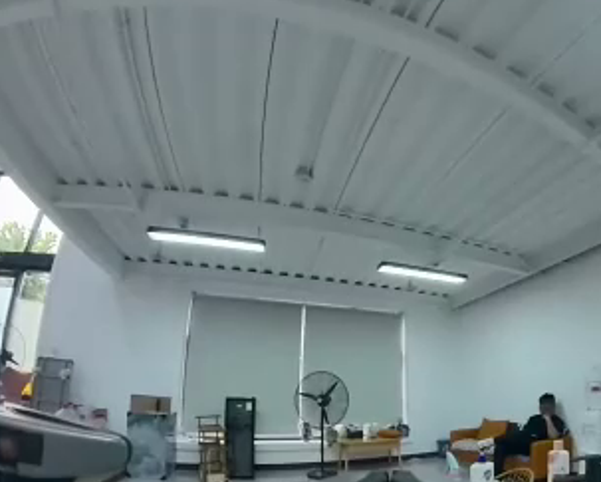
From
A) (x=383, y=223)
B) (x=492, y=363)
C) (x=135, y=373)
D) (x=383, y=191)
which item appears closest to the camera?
(x=383, y=191)

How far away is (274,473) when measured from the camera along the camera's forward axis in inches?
126.18

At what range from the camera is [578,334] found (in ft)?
7.300

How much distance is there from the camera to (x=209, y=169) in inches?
103.08

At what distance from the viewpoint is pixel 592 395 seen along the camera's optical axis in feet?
5.370

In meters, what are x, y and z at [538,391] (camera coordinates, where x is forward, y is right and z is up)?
(2.501, 2.835, -1.728)

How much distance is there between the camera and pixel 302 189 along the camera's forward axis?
108.25 inches

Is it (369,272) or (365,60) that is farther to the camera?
(369,272)

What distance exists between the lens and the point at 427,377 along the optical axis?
4142 millimetres

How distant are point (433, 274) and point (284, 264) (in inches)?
80.81

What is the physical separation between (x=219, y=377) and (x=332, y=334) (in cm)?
180.3

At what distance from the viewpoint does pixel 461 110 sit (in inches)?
68.21

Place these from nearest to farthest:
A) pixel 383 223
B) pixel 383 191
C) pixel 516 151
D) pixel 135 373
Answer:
pixel 516 151
pixel 383 191
pixel 383 223
pixel 135 373

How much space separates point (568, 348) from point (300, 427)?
12.366 feet

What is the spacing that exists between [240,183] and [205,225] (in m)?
0.919

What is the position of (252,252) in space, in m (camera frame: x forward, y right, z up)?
(3.996, -0.608, -0.144)

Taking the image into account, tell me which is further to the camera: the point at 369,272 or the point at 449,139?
the point at 369,272

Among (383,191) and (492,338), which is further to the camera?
(492,338)

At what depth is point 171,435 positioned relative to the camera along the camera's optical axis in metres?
3.316

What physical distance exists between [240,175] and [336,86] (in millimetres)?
1156

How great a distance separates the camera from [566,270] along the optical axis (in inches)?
103.05

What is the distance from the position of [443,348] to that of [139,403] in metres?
4.713

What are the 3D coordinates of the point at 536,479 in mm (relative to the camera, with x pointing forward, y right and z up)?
(1701, 2275, -2334)
